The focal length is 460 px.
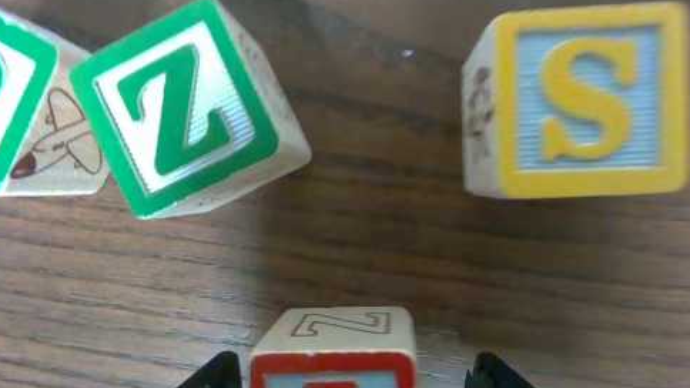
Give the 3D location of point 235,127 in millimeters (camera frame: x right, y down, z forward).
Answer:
(-18, -11, 79)

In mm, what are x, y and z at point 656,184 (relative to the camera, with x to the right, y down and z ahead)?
(50, -1, 73)

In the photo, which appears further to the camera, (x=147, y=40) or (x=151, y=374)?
(x=151, y=374)

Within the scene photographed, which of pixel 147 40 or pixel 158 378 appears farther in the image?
pixel 158 378

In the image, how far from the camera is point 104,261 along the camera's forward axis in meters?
0.114

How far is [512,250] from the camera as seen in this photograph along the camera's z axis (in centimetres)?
10.5

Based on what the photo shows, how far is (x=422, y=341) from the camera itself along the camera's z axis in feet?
0.350

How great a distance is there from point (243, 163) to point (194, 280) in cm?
4.6

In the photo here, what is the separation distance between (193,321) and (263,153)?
2.19 inches

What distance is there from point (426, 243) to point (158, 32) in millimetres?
69

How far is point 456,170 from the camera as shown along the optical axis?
10.6 cm

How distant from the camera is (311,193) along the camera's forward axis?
0.109 m

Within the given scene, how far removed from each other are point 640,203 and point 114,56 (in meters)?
0.111

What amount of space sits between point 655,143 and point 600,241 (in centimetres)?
3.6

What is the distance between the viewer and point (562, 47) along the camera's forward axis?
0.074 metres

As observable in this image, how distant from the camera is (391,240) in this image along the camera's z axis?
0.352 feet

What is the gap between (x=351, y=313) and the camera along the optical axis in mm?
103

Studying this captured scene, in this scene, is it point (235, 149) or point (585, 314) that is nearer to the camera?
point (235, 149)

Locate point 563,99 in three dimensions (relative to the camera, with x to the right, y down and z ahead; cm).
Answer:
(3.5, -1.5, 7.4)

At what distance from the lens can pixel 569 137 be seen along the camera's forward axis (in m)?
0.074

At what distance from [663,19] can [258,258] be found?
9.1cm
